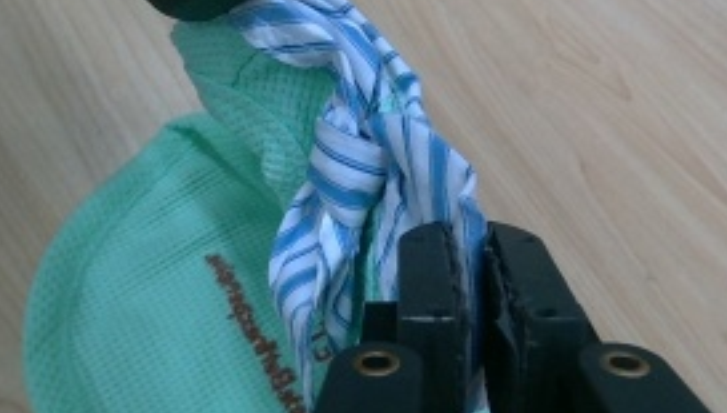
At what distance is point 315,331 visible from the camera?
10.7 centimetres

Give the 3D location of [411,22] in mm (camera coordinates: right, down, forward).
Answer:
(24, -87, 279)

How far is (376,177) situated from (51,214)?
14.9 centimetres

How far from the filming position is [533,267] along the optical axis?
0.083 m

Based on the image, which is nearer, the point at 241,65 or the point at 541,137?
the point at 241,65

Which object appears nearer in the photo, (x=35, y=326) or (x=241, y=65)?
(x=241, y=65)

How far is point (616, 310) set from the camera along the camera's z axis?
0.212 meters

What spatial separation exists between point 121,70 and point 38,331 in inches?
4.35

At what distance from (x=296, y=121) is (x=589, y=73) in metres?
0.187

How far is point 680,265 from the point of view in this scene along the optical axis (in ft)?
0.738

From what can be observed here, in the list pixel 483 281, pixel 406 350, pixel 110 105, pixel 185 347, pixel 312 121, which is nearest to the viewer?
pixel 406 350

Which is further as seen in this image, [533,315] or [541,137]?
[541,137]

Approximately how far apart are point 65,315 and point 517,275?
0.525 feet

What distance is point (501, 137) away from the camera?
9.81 inches

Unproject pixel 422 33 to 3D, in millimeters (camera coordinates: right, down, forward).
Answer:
(28, -81, 276)

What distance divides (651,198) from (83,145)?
0.229m

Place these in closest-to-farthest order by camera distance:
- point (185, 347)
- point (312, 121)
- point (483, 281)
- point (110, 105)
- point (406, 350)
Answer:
1. point (406, 350)
2. point (483, 281)
3. point (312, 121)
4. point (185, 347)
5. point (110, 105)

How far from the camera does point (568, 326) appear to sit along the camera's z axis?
0.230 feet

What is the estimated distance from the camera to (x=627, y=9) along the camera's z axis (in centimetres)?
30.5

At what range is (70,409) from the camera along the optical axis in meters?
0.175

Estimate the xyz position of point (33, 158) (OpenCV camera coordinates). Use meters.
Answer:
(-0.119, -0.017, 0.221)

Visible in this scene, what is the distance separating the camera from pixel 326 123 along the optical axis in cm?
11.2

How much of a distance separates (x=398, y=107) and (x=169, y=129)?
5.57 inches
